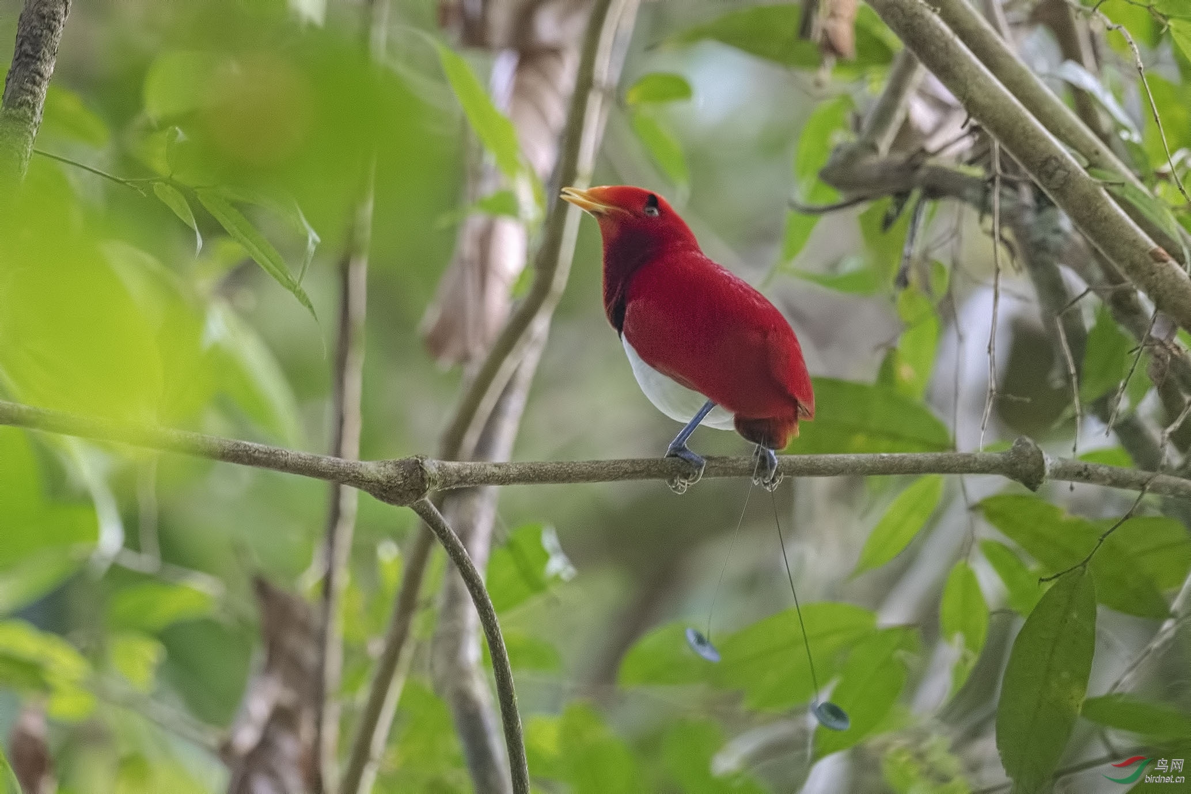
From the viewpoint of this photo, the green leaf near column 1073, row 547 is 0.733 m away.
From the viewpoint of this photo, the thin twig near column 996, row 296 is 0.700 m away.
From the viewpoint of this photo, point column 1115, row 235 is 0.660 m away.
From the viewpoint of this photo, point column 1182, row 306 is 0.653 m away.
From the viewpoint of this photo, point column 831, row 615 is 0.792 m away.
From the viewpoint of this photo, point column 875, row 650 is 0.784 m away.
